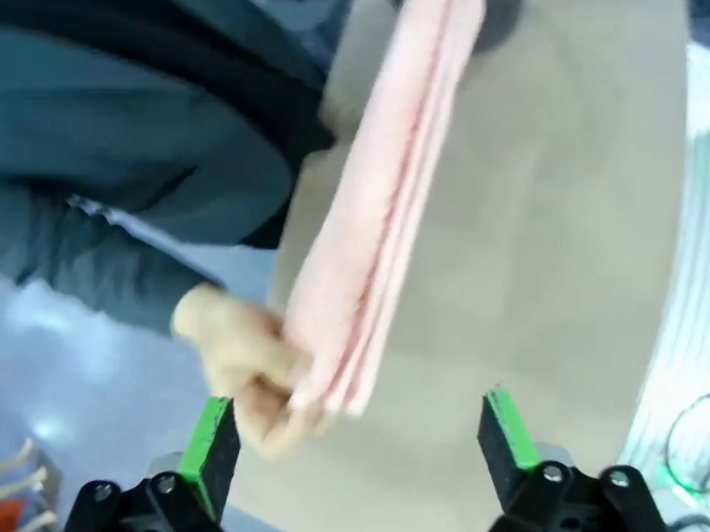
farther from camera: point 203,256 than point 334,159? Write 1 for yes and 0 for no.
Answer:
1
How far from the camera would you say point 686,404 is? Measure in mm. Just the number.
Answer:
616
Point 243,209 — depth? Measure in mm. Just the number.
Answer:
632
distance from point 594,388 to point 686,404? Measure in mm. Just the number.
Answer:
288
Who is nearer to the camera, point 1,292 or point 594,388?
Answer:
point 594,388
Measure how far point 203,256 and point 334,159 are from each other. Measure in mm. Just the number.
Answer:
1241
